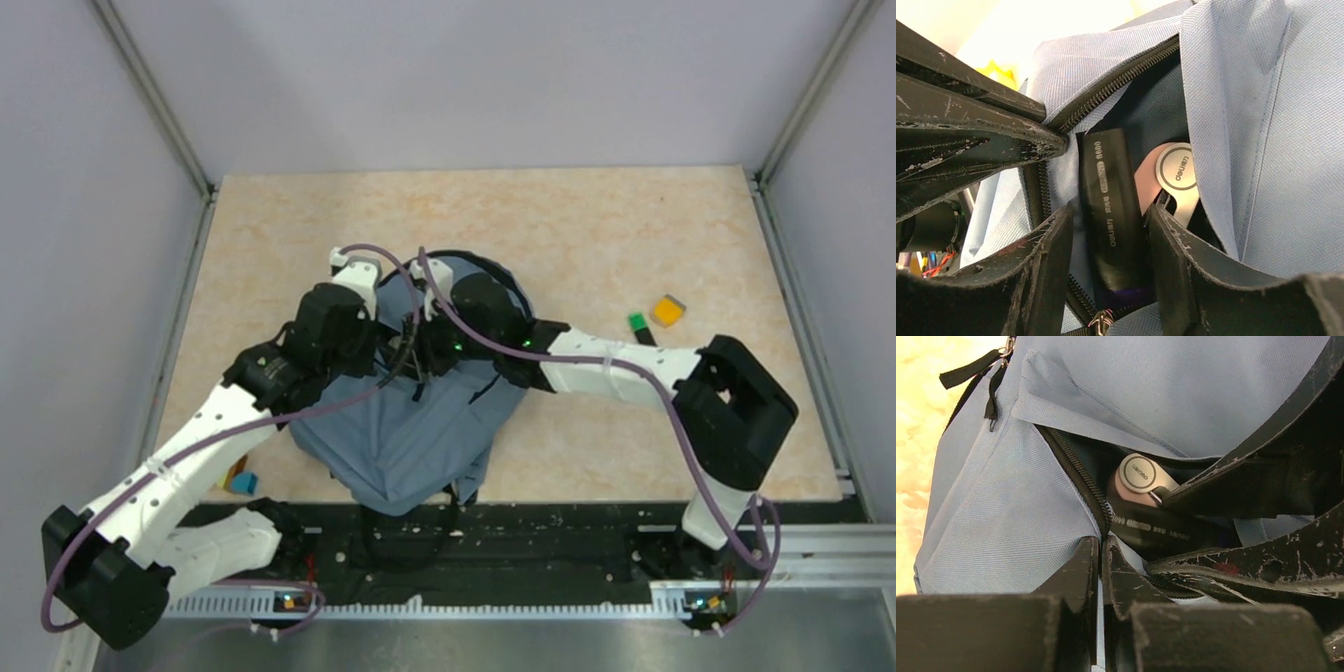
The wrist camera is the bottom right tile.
> What is the distance between the camera and the stapler seen at column 1138, row 476? Reply in plain English.
Depth: 18.4 cm.
> depth of the bag seen at column 1036, row 504
Reply in plain English.
Around 17.4 cm.
> camera to point column 1016, row 414 distance pls
Reply in plain English.
Roughly 16.8 cm.
> What distance separates point column 1301, row 463 from the camera? Reply in plain English.
About 13.2 cm.
> how far away is point column 1338, row 511 from the stapler seen at column 1138, row 476
Reply in plain English.
Straight line: 11.5 cm.
> Find the distance between point column 1166, row 414 and the camera. Reply in plain English.
Approximately 21.4 cm.
> From the bag seen at column 1036, row 504, how far is point column 1301, row 463? Reply in plain English.
Straight line: 13.4 cm.
> Work out how far point column 990, row 502 is from the camera's viewpoint. Reply in plain English.
It's about 18.3 cm away.
